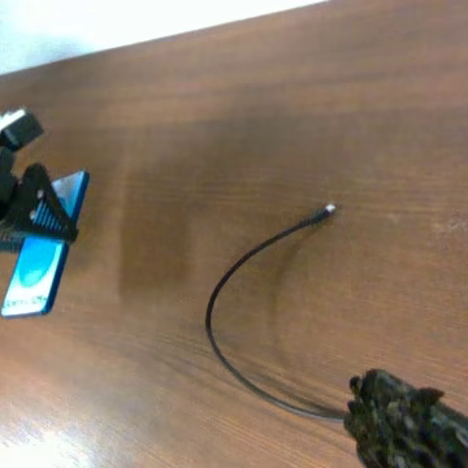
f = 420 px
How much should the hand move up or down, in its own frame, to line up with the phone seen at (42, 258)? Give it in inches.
5 in down

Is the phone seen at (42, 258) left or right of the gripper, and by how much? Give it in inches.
5 in to the left

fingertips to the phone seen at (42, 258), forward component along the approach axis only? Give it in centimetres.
29 cm

